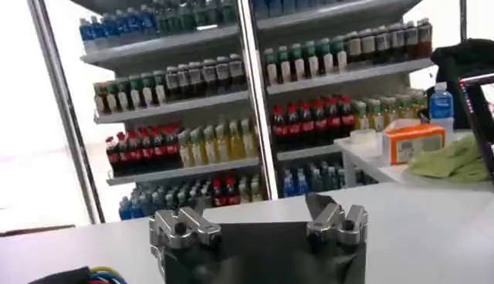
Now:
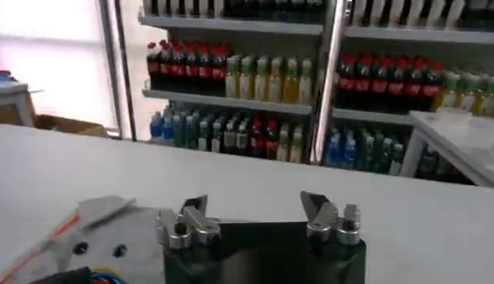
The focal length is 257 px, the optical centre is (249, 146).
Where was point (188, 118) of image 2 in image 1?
[154, 195]
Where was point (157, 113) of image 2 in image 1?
[125, 198]
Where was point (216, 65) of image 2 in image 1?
[169, 142]
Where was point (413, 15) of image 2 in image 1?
[313, 68]
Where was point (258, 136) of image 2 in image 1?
[221, 195]
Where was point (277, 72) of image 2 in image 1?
[222, 136]
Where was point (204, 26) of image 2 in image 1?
[152, 113]
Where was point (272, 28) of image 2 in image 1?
[207, 103]
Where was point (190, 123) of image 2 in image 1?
[156, 199]
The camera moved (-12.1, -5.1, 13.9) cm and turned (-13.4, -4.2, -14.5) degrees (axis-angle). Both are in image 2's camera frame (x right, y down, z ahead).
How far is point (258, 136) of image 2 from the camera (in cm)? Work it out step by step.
Match in image 1: (221, 195)
Lens distortion: small
Corrected for the turn = (221, 195) rotated by (13.4, 4.2, 14.5) degrees = (236, 129)
Shift in x = 236 - 258 = -22 px
Pixels from centre = 236 - 249 = -13 px
Depth = (focal length × move right - pixels from centre × move ahead) / shift = (257 × (-12.1) - (-13) × 13.9) / (-22) = (-3109.7 - (-180.7)) / (-22) = -2929 / (-22) = 133.1 cm
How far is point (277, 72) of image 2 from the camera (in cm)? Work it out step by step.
Match in image 1: (222, 136)
Lens distortion: small
Corrected for the turn = (222, 136) rotated by (13.4, 4.2, 14.5) degrees = (251, 71)
Shift in x = 251 - 277 = -26 px
Pixels from centre = 251 - 249 = 2 px
Depth = (focal length × move right - pixels from centre × move ahead) / shift = (257 × (-12.1) - 2 × 13.9) / (-26) = (-3109.7 - 27.8) / (-26) = -3137.5 / (-26) = 120.7 cm
